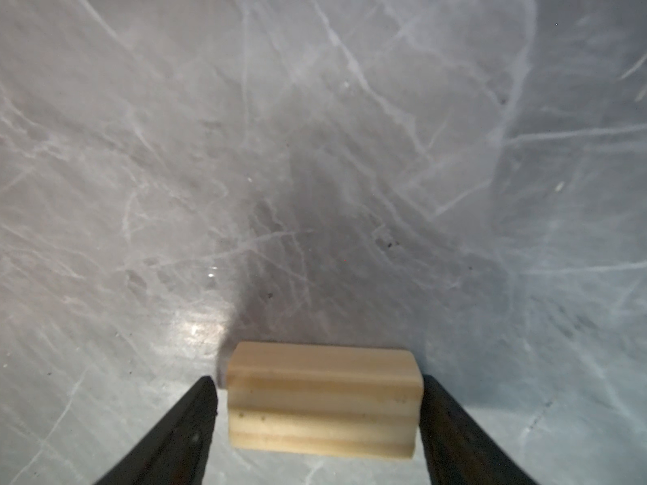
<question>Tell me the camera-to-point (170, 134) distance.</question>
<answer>It's 0.081 metres away.</answer>
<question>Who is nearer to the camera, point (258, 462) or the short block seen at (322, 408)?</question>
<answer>Looks like the short block seen at (322, 408).</answer>
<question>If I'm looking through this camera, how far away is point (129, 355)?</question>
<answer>Looks like 0.100 metres.</answer>
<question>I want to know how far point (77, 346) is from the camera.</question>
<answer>Approximately 0.100 metres.</answer>
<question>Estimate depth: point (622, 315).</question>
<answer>Its depth is about 0.091 metres.</answer>
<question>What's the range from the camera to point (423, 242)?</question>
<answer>Roughly 0.087 metres from the viewpoint.</answer>
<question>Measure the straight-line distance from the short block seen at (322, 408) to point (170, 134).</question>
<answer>Straight line: 0.091 metres.</answer>
